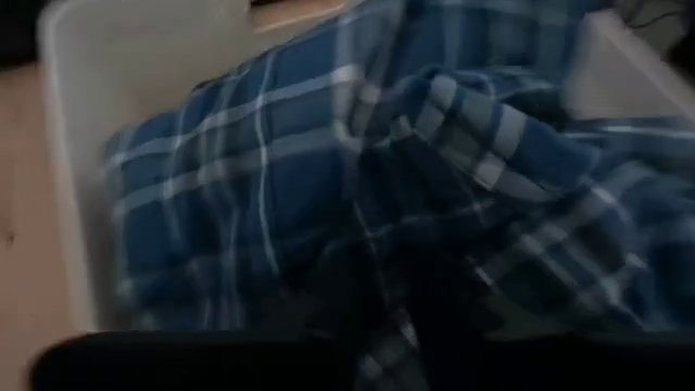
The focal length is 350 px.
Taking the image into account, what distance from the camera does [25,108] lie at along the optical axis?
42.1cm

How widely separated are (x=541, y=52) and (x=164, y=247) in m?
0.16

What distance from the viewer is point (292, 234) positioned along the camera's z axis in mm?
124

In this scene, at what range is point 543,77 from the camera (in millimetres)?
133

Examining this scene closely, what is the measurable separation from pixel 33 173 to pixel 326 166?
1.426 feet

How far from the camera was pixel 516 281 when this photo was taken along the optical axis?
0.12m

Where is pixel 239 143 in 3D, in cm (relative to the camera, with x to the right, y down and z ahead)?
(-4.1, -2.0, 13.1)

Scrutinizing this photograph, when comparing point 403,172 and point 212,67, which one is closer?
point 403,172

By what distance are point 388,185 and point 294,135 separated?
3.7cm

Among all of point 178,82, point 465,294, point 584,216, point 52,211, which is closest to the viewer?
point 465,294

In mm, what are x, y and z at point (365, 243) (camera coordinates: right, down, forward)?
(6, 16, 120)

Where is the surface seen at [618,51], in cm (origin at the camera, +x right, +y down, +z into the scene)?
(15.7, -8.5, 20.4)

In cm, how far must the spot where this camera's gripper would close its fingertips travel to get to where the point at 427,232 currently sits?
2.0

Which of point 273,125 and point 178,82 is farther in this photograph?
point 178,82

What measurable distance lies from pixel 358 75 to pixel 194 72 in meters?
0.19

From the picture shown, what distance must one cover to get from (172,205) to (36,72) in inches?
18.75

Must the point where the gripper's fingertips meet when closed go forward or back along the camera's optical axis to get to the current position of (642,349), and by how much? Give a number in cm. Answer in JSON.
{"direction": "back", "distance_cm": 7.5}

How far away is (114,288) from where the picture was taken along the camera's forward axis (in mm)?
142

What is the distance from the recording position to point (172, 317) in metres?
0.14

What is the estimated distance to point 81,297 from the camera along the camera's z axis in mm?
129

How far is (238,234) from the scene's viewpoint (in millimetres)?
129

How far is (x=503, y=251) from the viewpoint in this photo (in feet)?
0.39

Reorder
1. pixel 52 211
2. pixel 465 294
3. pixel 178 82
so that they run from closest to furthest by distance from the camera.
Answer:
pixel 465 294
pixel 178 82
pixel 52 211

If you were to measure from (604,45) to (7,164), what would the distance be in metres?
0.57

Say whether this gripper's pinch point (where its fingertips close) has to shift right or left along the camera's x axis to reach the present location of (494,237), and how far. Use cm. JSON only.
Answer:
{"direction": "right", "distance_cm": 3.9}

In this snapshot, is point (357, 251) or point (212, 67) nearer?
point (357, 251)

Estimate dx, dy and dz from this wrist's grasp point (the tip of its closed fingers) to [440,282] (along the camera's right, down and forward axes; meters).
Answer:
(0.010, 0.001, -0.029)
